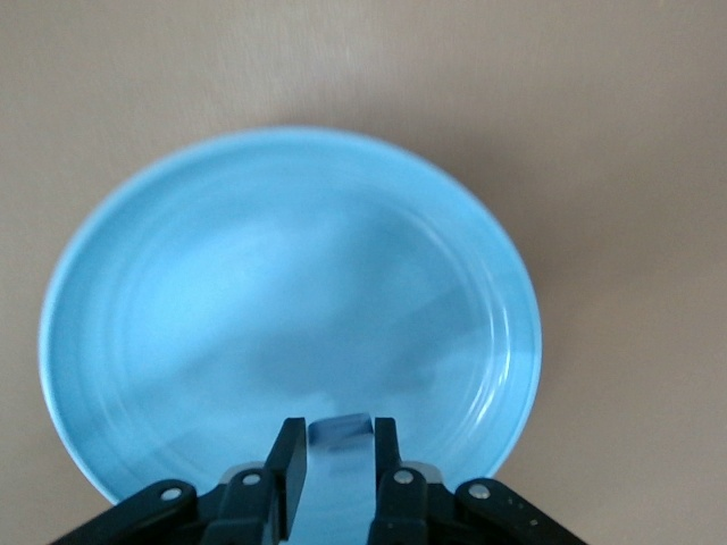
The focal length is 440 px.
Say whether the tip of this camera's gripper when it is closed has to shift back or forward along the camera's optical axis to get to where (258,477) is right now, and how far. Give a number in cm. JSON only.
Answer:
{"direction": "back", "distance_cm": 4.7}

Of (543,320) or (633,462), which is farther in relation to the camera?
(633,462)

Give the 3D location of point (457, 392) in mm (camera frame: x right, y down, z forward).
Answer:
(42, 53, 202)

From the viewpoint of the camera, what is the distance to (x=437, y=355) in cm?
19.9

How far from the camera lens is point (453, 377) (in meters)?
0.201

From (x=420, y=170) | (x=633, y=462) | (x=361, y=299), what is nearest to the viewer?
(x=420, y=170)

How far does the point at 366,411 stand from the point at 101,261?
127 millimetres

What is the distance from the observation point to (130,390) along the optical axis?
187 millimetres

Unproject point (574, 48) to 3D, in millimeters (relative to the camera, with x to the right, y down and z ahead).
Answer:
(83, -91, 174)

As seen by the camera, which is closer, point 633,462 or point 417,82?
point 417,82

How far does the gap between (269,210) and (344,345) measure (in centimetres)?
6.7

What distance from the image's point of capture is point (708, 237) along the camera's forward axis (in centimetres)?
20.5

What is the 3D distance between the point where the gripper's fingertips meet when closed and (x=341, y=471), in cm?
1.3

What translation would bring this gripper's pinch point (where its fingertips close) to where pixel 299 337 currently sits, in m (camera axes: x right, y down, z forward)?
(-0.019, -0.036, 0.028)

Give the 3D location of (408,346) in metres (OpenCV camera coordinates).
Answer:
(0.019, 0.031, 0.198)

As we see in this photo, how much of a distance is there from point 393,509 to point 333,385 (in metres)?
0.102

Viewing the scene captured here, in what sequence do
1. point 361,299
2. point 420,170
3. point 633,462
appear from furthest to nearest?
point 633,462, point 361,299, point 420,170

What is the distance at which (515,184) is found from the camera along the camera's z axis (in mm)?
188

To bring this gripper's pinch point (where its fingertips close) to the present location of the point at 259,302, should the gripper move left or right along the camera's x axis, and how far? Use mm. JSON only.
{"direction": "left", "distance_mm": 35}

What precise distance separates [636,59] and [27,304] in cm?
27.1

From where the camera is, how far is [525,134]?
0.597ft

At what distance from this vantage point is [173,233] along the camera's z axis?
171 millimetres

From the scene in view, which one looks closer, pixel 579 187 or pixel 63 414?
pixel 63 414

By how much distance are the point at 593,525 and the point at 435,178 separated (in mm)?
228

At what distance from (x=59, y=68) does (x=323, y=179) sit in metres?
0.103

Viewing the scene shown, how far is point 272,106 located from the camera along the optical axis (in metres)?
0.169

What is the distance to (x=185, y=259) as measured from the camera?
177mm
